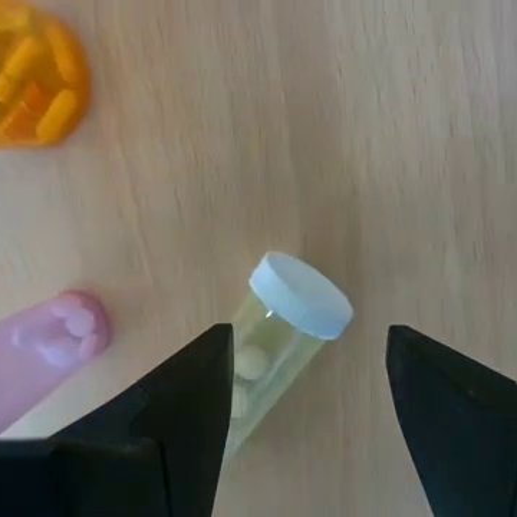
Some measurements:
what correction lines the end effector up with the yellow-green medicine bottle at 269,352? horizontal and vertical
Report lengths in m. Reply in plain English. 0.010 m left and 0.013 m down should do it.
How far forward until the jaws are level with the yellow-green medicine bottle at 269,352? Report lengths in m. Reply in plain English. 0.018 m in the pointing direction.
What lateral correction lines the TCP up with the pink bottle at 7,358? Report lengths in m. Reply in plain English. From here, 0.068 m left.
